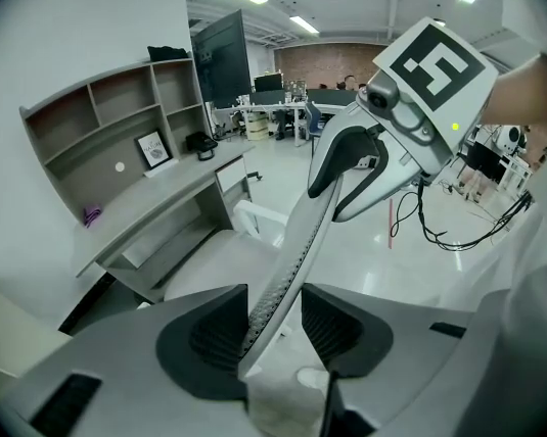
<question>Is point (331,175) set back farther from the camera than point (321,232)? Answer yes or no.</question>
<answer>yes</answer>
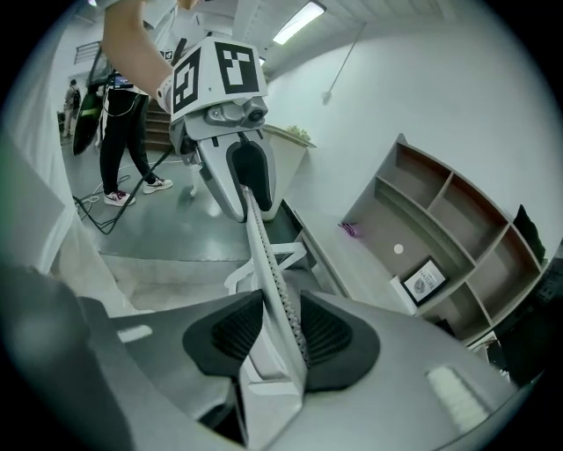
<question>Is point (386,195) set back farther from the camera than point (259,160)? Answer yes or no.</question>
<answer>yes</answer>
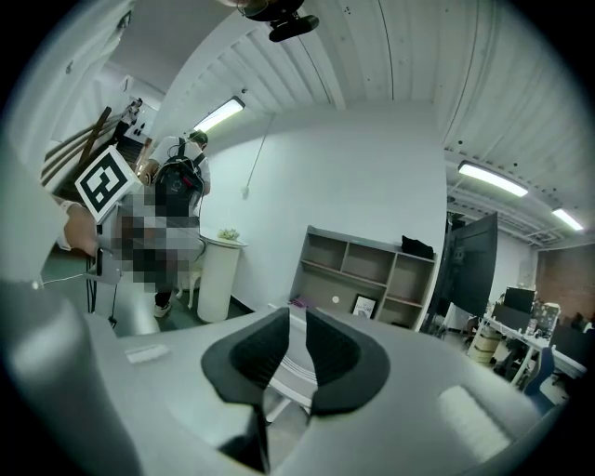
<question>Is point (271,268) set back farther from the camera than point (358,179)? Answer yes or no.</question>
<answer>yes</answer>
